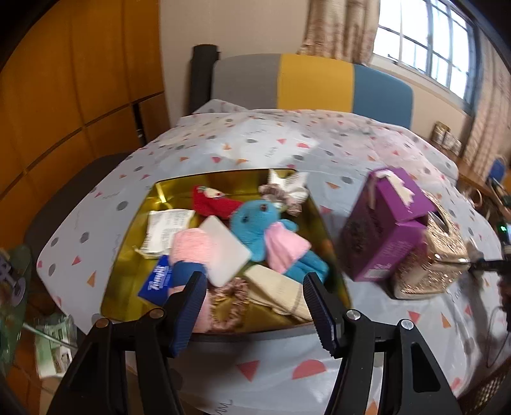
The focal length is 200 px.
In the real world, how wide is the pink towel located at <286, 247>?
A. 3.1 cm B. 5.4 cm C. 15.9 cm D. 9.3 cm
B.
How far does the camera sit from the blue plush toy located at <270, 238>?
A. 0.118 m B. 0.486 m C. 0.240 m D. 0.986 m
C.
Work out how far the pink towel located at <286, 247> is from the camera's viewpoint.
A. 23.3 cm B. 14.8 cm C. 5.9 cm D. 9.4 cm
A.
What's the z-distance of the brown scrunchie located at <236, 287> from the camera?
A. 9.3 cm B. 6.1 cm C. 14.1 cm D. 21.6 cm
D.
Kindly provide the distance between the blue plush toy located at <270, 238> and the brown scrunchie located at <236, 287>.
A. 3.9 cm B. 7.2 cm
B.
